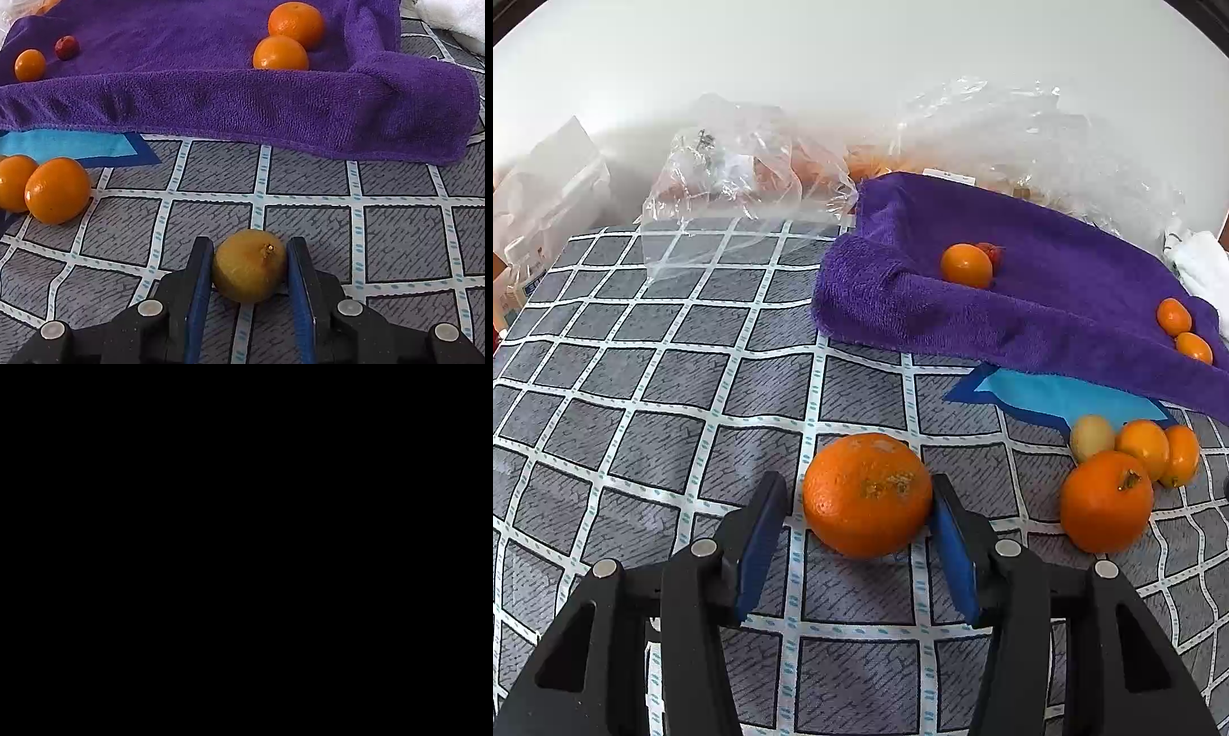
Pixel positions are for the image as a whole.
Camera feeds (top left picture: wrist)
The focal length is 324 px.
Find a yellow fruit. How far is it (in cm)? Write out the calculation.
Pixel: (250, 265)
Edges: (244, 304), (255, 228)
Span in the image = √((255 - 244)² + (304 - 228)²) = 77 px
Physical span ≈ 2.7 cm
Depth = focal length · physical span / span in the image = 324 · 2.7 / 77 = 11.4 cm
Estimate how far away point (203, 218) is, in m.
0.139
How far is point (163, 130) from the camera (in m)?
0.174
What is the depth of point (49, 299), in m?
0.116
